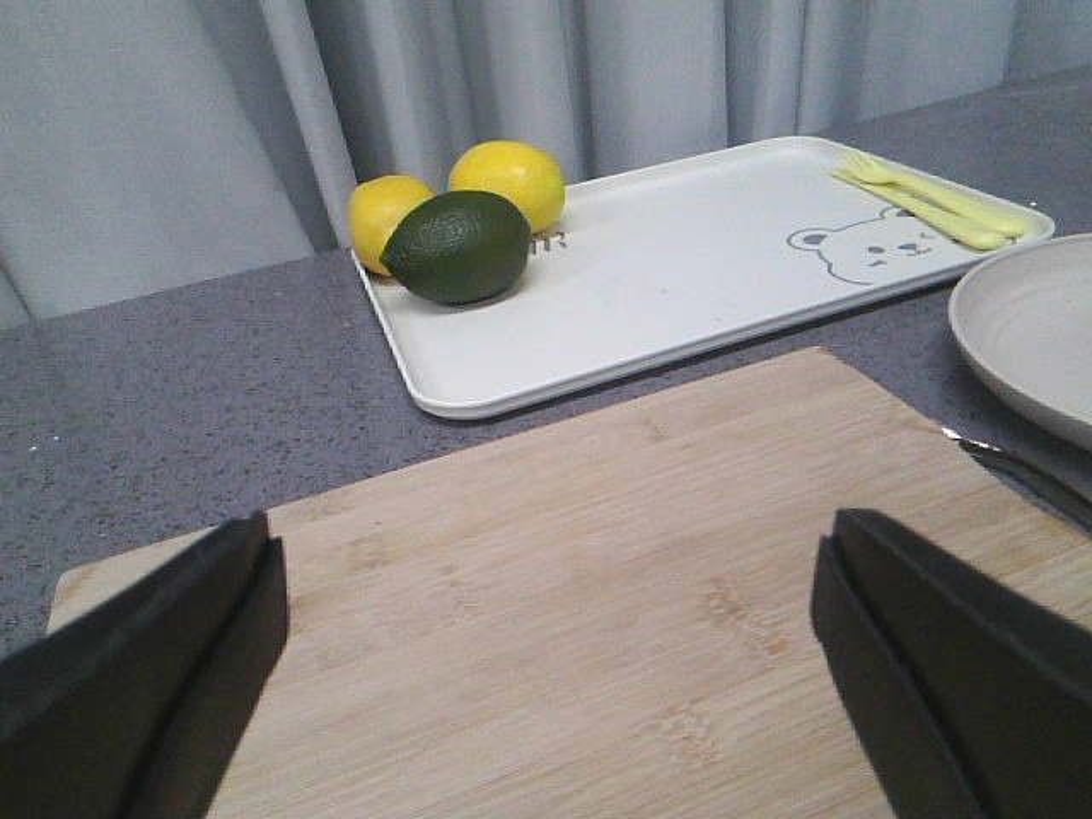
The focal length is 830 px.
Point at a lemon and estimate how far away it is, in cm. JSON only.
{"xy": [509, 169], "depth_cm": 54.6}
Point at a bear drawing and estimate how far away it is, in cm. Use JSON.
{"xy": [874, 251], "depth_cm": 49.7}
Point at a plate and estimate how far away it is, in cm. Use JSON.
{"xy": [1021, 307], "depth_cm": 41.1}
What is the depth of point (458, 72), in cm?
64.6
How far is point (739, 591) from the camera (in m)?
0.265
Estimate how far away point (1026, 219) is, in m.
0.491
